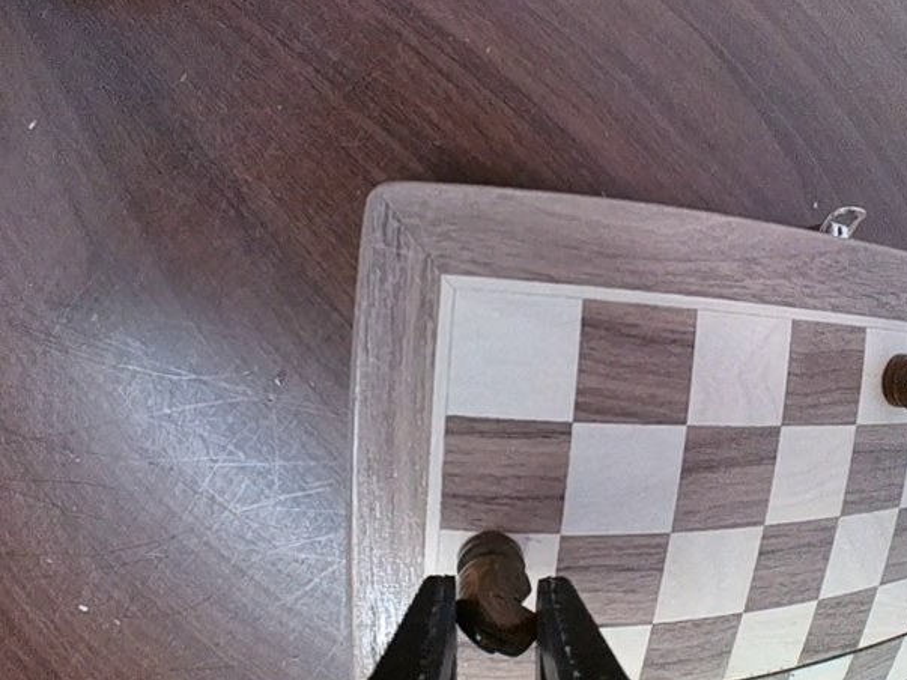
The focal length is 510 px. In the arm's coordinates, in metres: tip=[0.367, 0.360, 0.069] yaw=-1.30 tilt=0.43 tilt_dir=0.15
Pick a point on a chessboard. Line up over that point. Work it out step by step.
Chessboard: at (633, 388)
Where the gripper would land: (497, 601)
Offset right in the image ≈ 0.036 m
Offset up in the image ≈ 0.039 m
Image right, in the arm's axes = (cos(yaw), sin(yaw)) = (cos(-1.30), sin(-1.30)) = (0.267, -0.964)
Image up, in the arm's axes = (-sin(yaw), cos(yaw)) = (0.964, 0.267)
Move = offset right × image right + offset up × image up = 0.036 × (0.267, -0.964) + 0.039 × (0.964, 0.267) = (0.047, -0.024) m
New position = tip + move = (0.367, 0.360) + (0.047, -0.024) = (0.414, 0.336) m
Distance to move = √(0.047² + (-0.024)²) = 0.053 m
Already lined up (within 0.02 m)? 0.053 ≥ 0.02, so no
